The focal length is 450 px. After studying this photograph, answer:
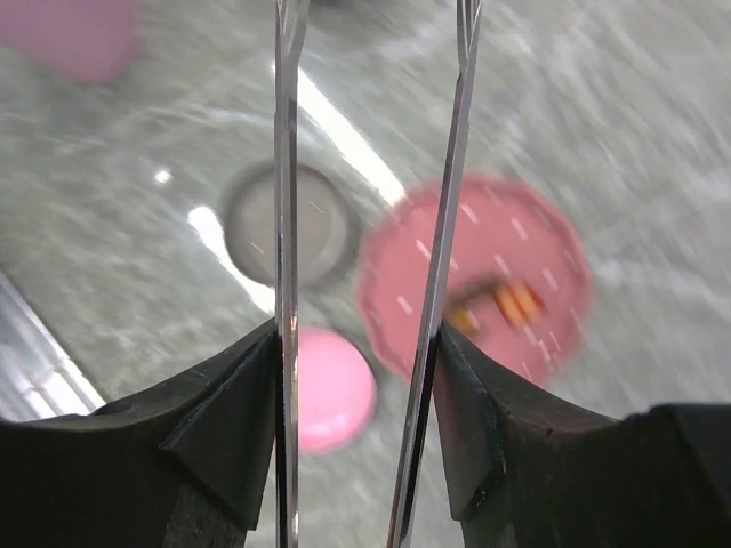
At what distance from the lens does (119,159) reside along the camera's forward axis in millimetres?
427

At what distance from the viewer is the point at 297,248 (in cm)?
41.4

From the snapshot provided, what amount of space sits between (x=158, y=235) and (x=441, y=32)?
1.062 ft

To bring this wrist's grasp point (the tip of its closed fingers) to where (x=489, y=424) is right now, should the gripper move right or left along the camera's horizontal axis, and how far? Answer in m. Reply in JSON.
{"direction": "right", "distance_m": 0.023}

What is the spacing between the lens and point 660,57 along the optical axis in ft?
1.28

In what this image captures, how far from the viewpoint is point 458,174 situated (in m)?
0.40

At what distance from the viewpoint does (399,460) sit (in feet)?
1.34

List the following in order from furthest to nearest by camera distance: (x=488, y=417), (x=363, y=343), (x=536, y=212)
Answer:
(x=363, y=343)
(x=536, y=212)
(x=488, y=417)

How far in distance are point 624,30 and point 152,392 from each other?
1.534 feet

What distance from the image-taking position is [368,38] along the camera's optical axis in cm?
40.8

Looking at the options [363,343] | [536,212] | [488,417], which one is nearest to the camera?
[488,417]

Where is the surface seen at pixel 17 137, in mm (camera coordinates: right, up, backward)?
(-349, 131, -435)

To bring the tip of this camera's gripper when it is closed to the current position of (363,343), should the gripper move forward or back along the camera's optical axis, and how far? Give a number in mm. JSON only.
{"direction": "forward", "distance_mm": 263}

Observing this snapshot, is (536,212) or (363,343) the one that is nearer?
(536,212)

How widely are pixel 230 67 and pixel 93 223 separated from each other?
0.20m

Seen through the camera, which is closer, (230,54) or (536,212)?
(536,212)

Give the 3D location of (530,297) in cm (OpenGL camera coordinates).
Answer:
(13.3, -2.2, -38.2)

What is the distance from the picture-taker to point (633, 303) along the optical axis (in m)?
0.40

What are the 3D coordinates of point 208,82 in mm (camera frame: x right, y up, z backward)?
(-156, 178, -420)

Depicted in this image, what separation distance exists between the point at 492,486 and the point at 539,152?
381 mm

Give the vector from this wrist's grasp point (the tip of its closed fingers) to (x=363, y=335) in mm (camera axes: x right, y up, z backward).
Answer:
(-4, -40, -263)

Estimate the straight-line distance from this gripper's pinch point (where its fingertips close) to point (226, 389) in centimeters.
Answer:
6.6

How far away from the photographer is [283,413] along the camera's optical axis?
0.13 m

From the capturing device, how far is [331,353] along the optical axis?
1.317 feet

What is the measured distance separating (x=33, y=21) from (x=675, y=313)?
0.57 metres

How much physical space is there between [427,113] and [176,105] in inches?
9.33

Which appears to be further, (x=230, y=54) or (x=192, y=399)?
(x=230, y=54)
